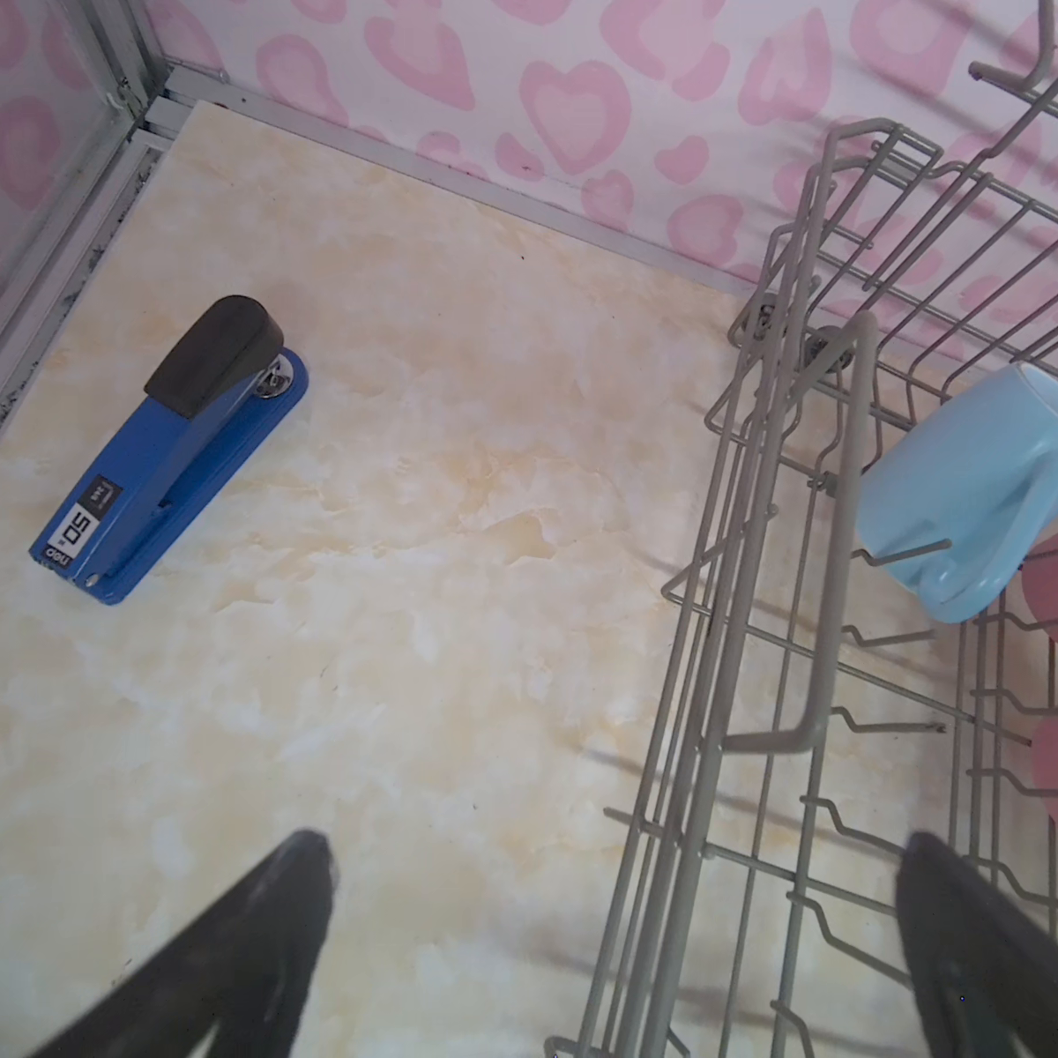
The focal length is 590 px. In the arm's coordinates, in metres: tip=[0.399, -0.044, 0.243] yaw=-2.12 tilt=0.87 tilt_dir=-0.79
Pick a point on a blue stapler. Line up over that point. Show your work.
Blue stapler: pixel (167, 448)
Going straight down, the gripper lands at: (477, 806)
Offset right in the picture ~ -0.155 m
Offset up in the picture ~ 0.146 m
Picture right, in the arm's axes = (cos(yaw), sin(yaw)) = (cos(-2.12), sin(-2.12)) = (-0.522, -0.853)
Picture up, in the arm's axes = (-sin(yaw), cos(yaw)) = (0.853, -0.522)
Move = offset right * picture right + offset up * picture up = -0.155 * (-0.522, -0.853) + 0.146 * (0.853, -0.522) = (0.205, 0.056) m
Target = tip + move = (0.399, -0.044) + (0.205, 0.056) = (0.604, 0.012) m
Distance to move = sqrt(0.205**2 + 0.056**2) = 0.213 m
Lined up before moving (within 0.02 m)? 0.213 >= 0.02, so no
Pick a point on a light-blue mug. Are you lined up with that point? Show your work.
Light-blue mug: pixel (974, 486)
Going straight down, the gripper lands at: (477, 806)
Offset right in the picture ~ 0.216 m
Offset up in the picture ~ 0.134 m
Picture right, in the arm's axes = (cos(yaw), sin(yaw)) = (cos(-2.12), sin(-2.12)) = (-0.522, -0.853)
Picture up, in the arm's axes = (-sin(yaw), cos(yaw)) = (0.853, -0.522)
Move = offset right * picture right + offset up * picture up = 0.216 * (-0.522, -0.853) + 0.134 * (0.853, -0.522) = (0.002, -0.254) m
Target = tip + move = (0.399, -0.044) + (0.002, -0.254) = (0.401, -0.298) m
Distance to move = sqrt(0.002**2 + (-0.254)**2) = 0.254 m
Lined up (within 0.02 m)? 0.254 >= 0.02, so no
